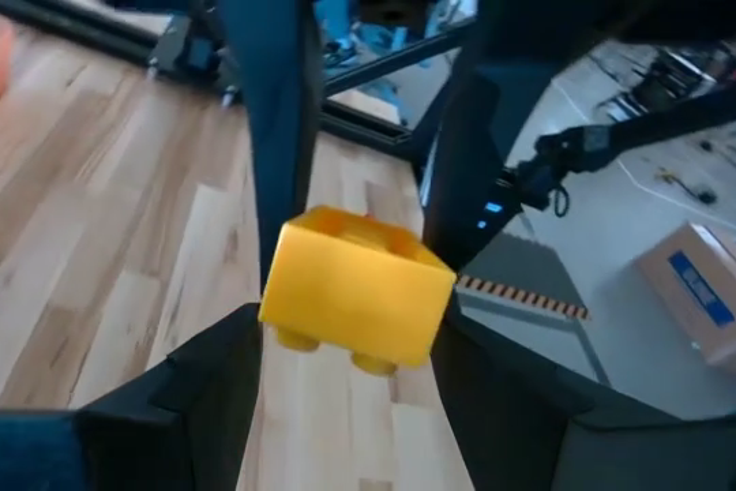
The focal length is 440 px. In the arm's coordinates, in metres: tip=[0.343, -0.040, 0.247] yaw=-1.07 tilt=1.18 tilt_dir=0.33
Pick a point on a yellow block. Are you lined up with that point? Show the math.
Yellow block: pixel (360, 284)
Going straight down, the gripper lands at: (354, 326)
Offset right in the image ≈ -0.012 m
Offset up in the image ≈ -0.012 m (measured in the arm's xy plane; from this camera angle, the point appears above the landing spot)
Image right, in the arm's axes = (cos(yaw), sin(yaw)) = (cos(-1.07), sin(-1.07)) = (0.480, -0.877)
Image up, in the arm's axes = (-sin(yaw), cos(yaw)) = (0.877, 0.480)
Move = offset right × image right + offset up × image up = -0.012 × (0.480, -0.877) + (-0.012) × (0.877, 0.480) = (-0.016, 0.005) m
New position = tip + move = (0.343, -0.040) + (-0.016, 0.005) = (0.327, -0.035) m
Length of the move = √((-0.016)² + 0.005²) = 0.017 m
Lined up (within 0.02 m)? 0.017 < 0.02, so yes
